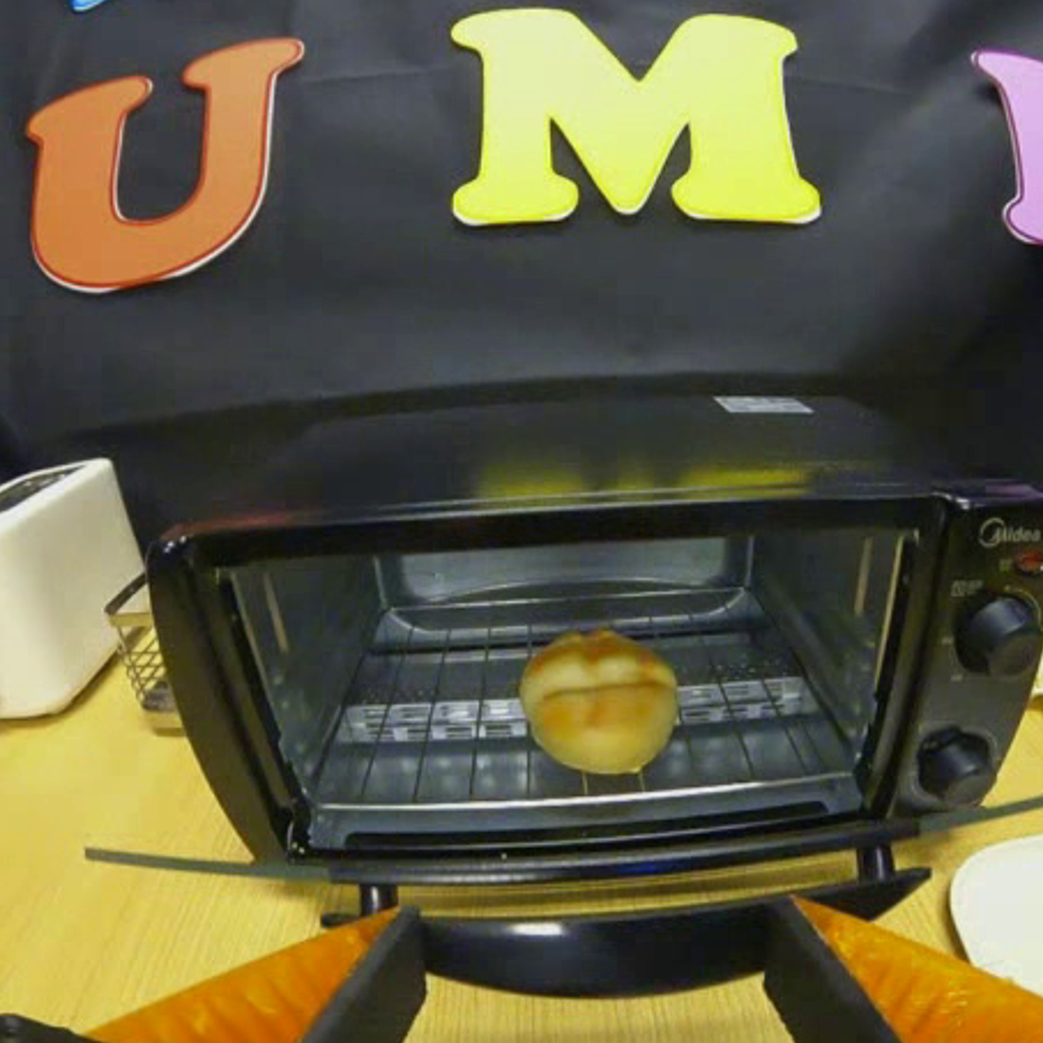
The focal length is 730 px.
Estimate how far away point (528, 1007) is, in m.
0.237
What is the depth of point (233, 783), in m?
0.249
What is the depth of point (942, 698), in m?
0.252
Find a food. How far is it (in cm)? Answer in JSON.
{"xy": [602, 687], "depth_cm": 28.8}
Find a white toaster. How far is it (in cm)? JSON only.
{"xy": [19, 572], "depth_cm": 36.4}
